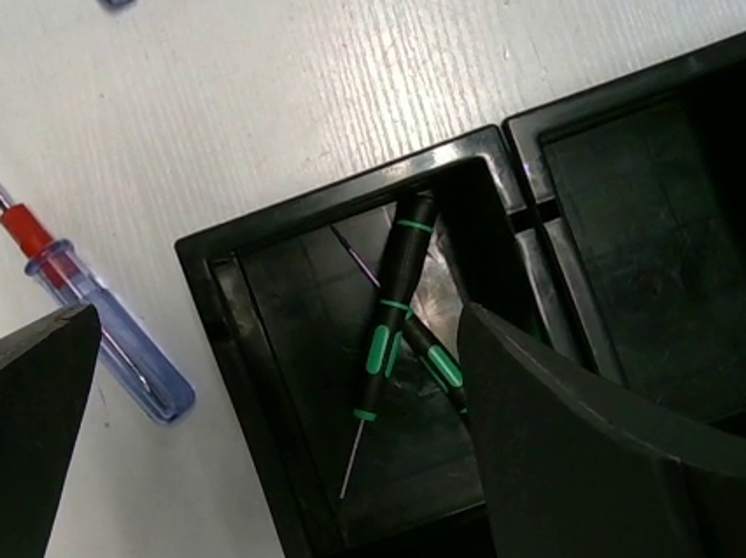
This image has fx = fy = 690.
**Suppose you tipped the photo onto its side so its top edge faced right. Which of the thin screwdriver at (x=132, y=355) or the green screwdriver at (x=415, y=212) would sit nearer the right edge?**
the green screwdriver

**Which side edge of the image is the thin screwdriver at (x=132, y=355) not nearer to than the green screwdriver at (x=415, y=212), right or left?**
right

**Does the thin screwdriver at (x=132, y=355) fall inside the right half of the frame?**
no

